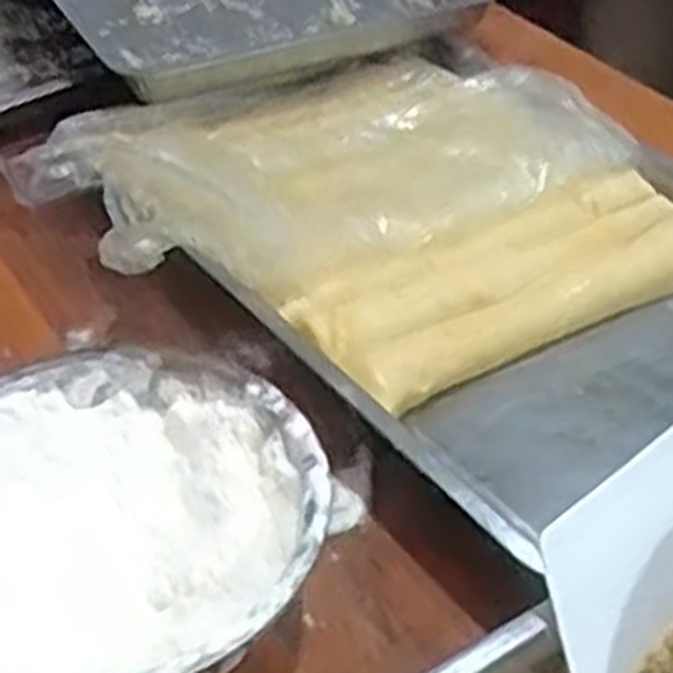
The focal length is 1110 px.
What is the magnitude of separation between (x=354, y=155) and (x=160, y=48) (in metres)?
0.237

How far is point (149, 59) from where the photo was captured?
1007 mm

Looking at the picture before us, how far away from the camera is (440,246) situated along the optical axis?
814mm

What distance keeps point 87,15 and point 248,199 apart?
1.132 ft

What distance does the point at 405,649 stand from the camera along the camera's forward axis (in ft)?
1.919

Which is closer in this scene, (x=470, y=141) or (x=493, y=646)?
(x=493, y=646)

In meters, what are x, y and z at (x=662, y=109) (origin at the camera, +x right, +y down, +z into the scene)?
(0.308, -0.214, 1.018)

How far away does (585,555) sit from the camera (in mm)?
560

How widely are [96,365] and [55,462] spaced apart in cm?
6.1

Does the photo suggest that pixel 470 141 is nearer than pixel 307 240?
No

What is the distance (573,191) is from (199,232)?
305 mm

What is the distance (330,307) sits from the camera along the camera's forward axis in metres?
0.750

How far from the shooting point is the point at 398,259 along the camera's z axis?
2.618 ft

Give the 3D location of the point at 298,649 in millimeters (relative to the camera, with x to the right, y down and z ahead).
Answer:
(-20, 164, 600)

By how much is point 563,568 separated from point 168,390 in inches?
9.93

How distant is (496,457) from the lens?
68.9 centimetres

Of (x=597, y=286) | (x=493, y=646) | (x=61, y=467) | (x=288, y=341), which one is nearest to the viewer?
(x=493, y=646)

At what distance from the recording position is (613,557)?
1.860ft

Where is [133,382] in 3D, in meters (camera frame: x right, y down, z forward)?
(-0.118, 0.026, 0.661)

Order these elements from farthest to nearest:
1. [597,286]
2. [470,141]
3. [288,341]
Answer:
[470,141], [597,286], [288,341]

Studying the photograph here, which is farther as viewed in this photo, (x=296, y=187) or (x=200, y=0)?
(x=200, y=0)

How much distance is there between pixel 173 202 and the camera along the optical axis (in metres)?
0.783

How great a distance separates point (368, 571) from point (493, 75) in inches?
20.57
